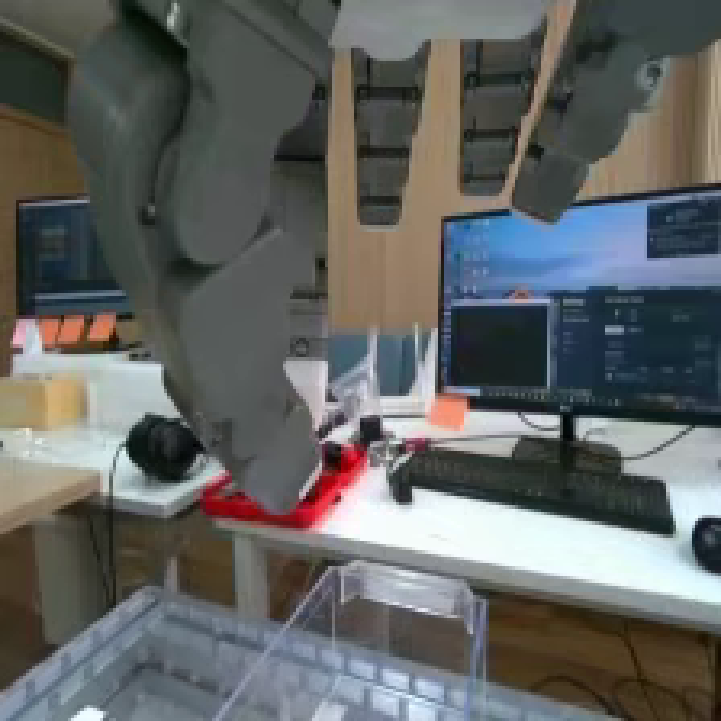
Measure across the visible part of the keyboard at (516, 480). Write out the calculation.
Physical span ≈ 42.6 cm
Opposite edges: (410, 460), (666, 508)
Apparent span = √((666 − 410)² + (508 − 460)²) = 260 px
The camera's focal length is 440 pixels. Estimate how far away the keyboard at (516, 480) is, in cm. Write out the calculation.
Distance from the camera = focal length × physical span / apparent span = 440 × 42.6 / 260 = 72.1 cm
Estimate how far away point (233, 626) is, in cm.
35.6
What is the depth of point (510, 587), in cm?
56.4
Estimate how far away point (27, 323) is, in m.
1.465
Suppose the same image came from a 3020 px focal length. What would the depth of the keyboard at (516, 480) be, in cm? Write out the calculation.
Distance from the camera = focal length × physical span / apparent span = 3020 × 42.6 / 260 = 494.8 cm
